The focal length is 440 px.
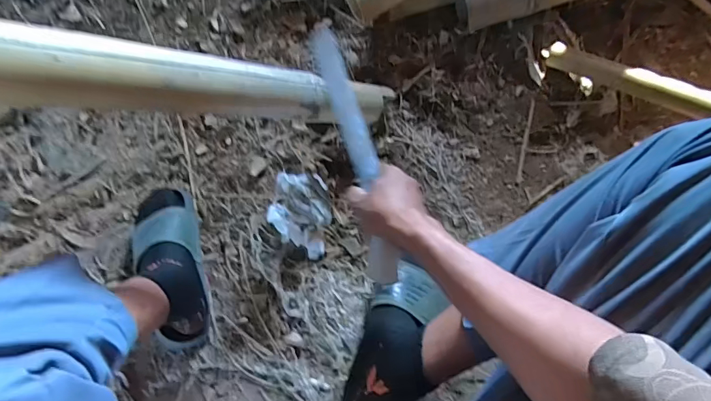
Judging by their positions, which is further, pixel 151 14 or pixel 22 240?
pixel 151 14

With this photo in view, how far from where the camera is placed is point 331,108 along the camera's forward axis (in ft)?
2.071

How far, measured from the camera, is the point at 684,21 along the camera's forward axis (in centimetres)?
87.1

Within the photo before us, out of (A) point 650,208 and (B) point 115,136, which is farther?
(B) point 115,136

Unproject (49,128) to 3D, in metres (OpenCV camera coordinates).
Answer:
(-0.625, -0.146, 0.891)

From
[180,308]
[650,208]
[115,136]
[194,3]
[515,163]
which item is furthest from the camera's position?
[194,3]

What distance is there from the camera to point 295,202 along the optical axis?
77.8 cm

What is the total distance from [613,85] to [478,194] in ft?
1.065

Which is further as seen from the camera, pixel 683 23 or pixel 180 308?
pixel 683 23

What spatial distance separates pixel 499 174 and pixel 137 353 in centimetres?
70.3

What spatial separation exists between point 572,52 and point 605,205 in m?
0.478

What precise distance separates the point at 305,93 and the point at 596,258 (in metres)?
0.408

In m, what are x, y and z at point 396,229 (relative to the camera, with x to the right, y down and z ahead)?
(0.044, 0.031, 0.462)

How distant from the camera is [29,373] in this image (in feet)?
0.962

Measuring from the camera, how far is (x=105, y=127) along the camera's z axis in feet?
2.881

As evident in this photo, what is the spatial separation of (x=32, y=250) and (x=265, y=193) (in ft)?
1.509

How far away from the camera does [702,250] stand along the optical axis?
360 mm

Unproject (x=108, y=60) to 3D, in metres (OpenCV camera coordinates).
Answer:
(-0.233, -0.132, 0.411)

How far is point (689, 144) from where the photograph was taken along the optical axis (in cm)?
39.7

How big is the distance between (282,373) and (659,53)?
921 millimetres

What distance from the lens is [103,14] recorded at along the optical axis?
983 millimetres

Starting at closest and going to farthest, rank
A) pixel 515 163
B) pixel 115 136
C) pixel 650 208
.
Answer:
pixel 650 208 < pixel 515 163 < pixel 115 136

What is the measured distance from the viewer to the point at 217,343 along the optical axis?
73.8 cm
